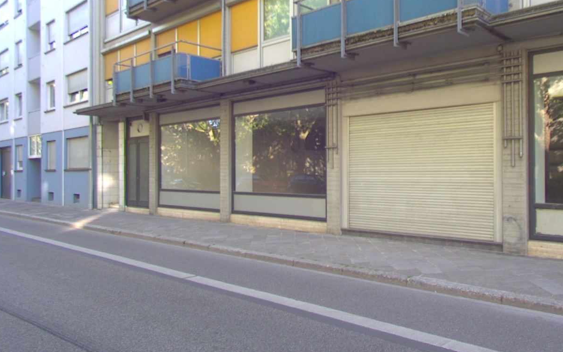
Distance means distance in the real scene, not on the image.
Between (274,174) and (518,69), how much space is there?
13173 mm

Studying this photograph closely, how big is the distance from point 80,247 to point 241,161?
472 centimetres

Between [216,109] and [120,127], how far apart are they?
577 centimetres

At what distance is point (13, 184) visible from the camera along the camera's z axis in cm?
2729

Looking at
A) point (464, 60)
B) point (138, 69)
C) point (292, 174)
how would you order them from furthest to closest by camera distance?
point (292, 174) > point (138, 69) > point (464, 60)

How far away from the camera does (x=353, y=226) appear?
1020cm

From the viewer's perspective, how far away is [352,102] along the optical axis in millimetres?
10206

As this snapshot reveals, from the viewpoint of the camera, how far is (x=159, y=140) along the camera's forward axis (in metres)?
16.1

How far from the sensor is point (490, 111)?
804 centimetres

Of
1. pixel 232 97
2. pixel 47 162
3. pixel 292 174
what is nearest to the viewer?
pixel 232 97

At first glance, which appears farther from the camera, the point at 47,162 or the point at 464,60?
the point at 47,162

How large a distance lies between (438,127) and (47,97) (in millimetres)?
20859

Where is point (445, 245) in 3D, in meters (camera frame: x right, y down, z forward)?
(3.08, 1.27, 8.61)

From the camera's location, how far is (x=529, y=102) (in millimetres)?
7507

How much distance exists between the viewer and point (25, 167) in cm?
2582

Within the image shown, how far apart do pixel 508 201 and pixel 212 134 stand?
12.0 metres

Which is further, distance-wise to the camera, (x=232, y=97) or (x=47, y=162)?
(x=47, y=162)

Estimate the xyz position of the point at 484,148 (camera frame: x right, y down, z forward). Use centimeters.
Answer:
(363, -47, 810)

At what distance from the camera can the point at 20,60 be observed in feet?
87.7

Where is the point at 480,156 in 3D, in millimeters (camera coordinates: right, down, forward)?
(3563, -339, 8124)

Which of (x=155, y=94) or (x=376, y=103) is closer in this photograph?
(x=376, y=103)

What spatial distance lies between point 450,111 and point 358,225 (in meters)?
3.09

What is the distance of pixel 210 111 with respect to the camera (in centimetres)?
1401
